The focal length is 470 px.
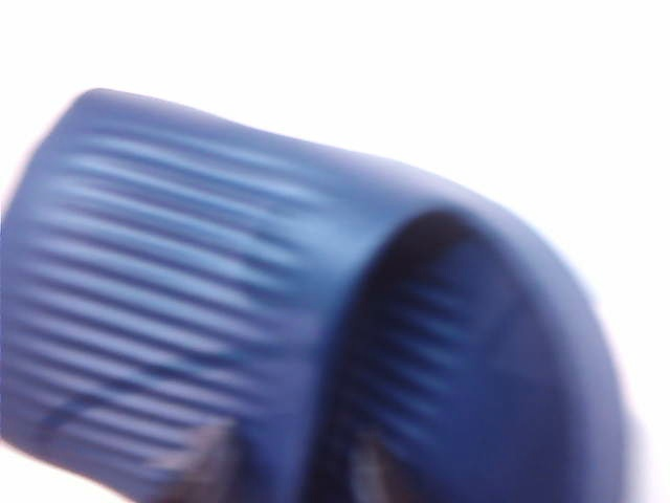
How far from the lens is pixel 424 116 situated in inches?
5.14

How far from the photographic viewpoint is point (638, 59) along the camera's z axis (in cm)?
10.4

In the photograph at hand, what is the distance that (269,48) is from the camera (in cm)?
16.6

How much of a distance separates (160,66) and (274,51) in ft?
0.20

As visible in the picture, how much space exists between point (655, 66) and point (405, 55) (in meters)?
0.06

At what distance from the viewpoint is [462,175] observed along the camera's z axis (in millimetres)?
122

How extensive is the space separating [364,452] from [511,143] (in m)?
0.08

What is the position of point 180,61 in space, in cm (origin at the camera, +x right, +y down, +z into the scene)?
(-6.5, -7.6, 19.0)

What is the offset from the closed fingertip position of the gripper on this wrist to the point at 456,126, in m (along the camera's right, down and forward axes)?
(0.039, -0.071, 0.030)

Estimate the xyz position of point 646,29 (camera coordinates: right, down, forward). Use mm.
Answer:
(66, -49, 104)

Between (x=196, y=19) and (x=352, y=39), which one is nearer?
(x=352, y=39)

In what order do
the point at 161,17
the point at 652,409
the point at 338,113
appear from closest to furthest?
1. the point at 652,409
2. the point at 338,113
3. the point at 161,17

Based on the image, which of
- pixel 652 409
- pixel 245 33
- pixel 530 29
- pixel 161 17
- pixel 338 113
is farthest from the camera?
pixel 161 17

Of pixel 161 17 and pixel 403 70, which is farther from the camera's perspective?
pixel 161 17

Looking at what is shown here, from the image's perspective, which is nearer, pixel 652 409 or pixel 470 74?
pixel 652 409

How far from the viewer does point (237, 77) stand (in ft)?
0.57

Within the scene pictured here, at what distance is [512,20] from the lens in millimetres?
120

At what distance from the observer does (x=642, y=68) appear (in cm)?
10.3

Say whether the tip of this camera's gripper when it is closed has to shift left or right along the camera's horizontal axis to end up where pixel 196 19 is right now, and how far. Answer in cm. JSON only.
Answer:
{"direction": "left", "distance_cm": 4.9}

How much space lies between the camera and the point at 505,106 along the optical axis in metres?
0.12

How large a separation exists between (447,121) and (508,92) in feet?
0.05

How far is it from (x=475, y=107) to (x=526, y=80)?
1.3cm

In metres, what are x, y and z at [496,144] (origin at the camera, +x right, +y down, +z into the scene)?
(0.038, -0.027, 0.119)

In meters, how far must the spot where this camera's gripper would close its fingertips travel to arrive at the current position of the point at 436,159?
0.08

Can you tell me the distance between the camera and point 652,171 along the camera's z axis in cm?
10.0

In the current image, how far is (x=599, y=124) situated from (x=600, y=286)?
3.6 cm
